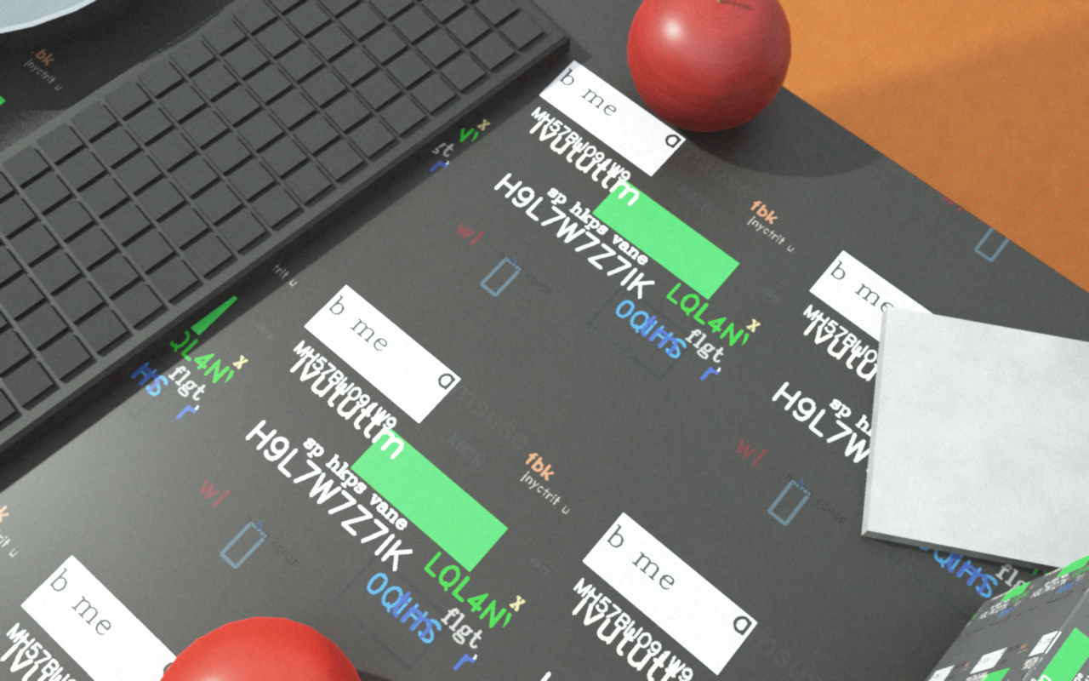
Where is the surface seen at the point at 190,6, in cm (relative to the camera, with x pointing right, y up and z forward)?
(-18.5, 17.4, 59.2)

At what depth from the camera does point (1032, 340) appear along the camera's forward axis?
1.686 ft

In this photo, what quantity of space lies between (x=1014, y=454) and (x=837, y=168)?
0.161 metres

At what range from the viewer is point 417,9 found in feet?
1.877

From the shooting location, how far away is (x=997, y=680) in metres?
0.372

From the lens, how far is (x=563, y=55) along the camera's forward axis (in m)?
0.583

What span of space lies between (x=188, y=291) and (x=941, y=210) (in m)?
0.358

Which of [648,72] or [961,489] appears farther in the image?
[648,72]

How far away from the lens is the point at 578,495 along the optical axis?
19.50 inches

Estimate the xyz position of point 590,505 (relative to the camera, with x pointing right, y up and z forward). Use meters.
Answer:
(0.020, -0.072, 0.494)

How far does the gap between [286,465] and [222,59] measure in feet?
0.689

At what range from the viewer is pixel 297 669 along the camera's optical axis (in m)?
0.401

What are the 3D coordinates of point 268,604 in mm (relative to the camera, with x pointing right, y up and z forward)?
(-116, -111, 476)

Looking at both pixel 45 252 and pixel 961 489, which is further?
pixel 45 252

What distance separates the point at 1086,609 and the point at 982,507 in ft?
0.430

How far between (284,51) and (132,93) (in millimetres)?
76

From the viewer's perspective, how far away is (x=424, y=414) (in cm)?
50.9

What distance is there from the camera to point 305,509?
1.614 ft

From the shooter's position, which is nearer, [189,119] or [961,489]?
[961,489]

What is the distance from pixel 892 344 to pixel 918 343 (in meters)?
0.012

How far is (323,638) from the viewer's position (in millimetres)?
426
